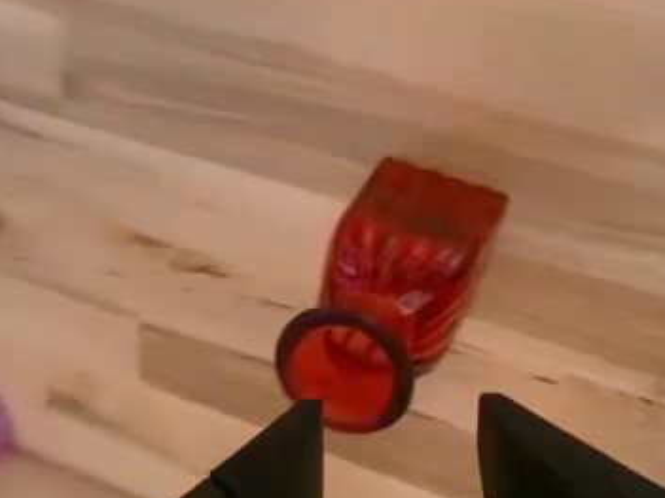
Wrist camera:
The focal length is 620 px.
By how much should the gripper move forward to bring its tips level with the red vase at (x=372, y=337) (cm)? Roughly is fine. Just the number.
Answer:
5
